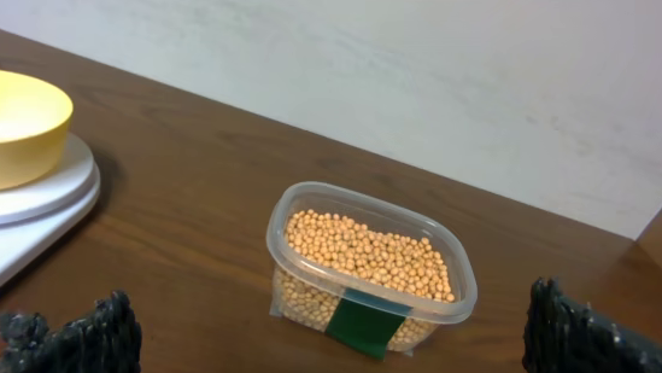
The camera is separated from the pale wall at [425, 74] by 0.57 metres.
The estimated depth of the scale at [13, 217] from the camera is 0.26 metres.
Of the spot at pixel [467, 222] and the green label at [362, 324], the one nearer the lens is the green label at [362, 324].
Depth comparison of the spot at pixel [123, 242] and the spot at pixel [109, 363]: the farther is the spot at pixel [123, 242].
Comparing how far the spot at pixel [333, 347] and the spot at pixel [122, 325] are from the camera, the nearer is the spot at pixel [122, 325].
